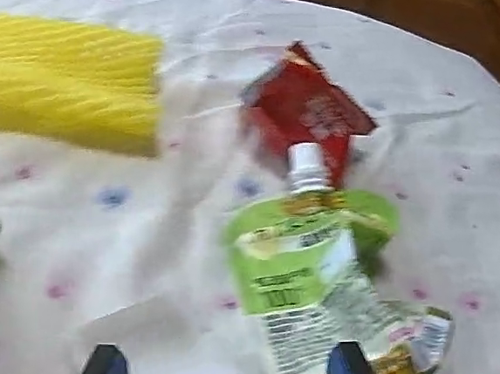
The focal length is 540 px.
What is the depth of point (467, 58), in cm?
52.8
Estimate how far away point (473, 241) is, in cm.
31.1
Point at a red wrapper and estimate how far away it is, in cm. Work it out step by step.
Pixel: (289, 105)
Opposite edges: (263, 76), (346, 164)
Span in pixels = √((346 - 263)² + (164 - 76)²) = 121 px
Real span ≈ 6.7 cm
Distance = focal length × real span / span in pixels = 540 × 6.7 / 121 = 29.9 cm
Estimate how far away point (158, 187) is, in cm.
26.8
